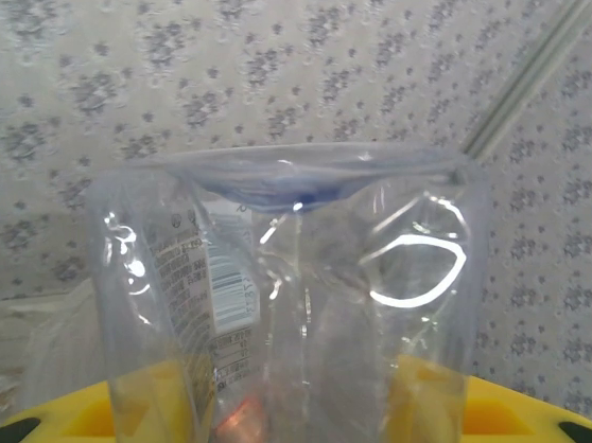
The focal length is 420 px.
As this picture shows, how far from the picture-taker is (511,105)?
29.18 inches

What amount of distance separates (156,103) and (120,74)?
0.05m

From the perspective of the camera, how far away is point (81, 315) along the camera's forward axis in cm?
24.2

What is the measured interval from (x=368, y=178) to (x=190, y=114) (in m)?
0.36

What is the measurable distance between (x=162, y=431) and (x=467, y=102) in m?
0.77

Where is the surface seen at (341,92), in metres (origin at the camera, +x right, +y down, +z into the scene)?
(0.061, -0.175, 0.568)

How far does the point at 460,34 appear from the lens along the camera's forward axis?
60.1cm

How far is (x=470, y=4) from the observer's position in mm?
571

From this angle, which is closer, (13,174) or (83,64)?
(83,64)

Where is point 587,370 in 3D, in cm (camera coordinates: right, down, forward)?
(46.3, 23.7, 66.0)

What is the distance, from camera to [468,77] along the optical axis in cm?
67.5

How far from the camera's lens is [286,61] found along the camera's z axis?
1.631 ft

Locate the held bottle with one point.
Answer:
(285, 286)

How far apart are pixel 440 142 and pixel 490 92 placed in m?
0.12

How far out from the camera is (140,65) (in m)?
0.42

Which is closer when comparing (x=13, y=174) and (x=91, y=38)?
(x=91, y=38)

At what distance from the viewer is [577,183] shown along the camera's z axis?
26.39 inches

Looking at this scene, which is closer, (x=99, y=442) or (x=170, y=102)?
(x=99, y=442)
